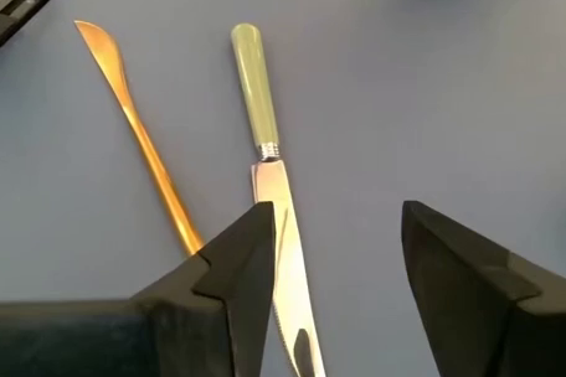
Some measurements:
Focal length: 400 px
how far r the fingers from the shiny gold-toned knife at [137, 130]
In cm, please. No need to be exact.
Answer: 15 cm
